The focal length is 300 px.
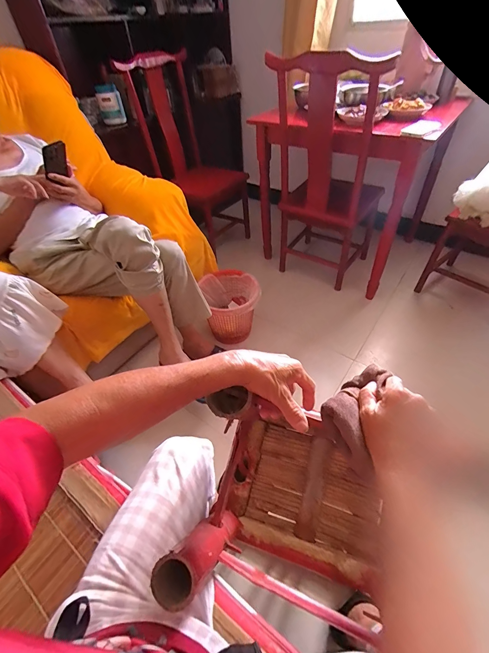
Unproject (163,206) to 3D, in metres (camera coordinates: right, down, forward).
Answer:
(-0.358, -0.525, 1.305)

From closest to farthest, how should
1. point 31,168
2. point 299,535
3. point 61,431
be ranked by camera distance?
point 61,431 → point 299,535 → point 31,168

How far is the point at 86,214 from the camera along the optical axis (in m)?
1.17

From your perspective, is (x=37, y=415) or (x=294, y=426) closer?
(x=37, y=415)

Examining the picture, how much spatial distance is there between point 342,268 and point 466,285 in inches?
25.48

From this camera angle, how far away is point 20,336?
825 mm

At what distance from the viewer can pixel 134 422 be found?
30.5 centimetres

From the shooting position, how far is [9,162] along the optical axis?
46.53 inches

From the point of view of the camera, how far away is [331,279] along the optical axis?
168.8cm

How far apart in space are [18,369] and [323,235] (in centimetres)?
183.7

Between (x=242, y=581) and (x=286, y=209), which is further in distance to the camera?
(x=286, y=209)

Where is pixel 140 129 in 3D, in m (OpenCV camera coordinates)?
(-0.559, -1.061, 1.600)

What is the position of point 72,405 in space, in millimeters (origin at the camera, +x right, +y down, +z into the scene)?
(-165, 75, 284)

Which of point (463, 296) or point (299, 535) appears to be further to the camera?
point (463, 296)

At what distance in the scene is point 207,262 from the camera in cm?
151.9

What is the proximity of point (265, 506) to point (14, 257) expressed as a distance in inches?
48.01

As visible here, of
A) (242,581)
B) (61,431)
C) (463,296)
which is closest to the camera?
(61,431)

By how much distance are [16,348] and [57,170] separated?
62.6 cm

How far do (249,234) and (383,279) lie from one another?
95.4 centimetres

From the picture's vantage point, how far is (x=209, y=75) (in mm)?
2028

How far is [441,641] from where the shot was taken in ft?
3.26

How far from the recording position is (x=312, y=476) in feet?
1.86

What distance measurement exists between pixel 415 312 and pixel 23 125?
2144 millimetres
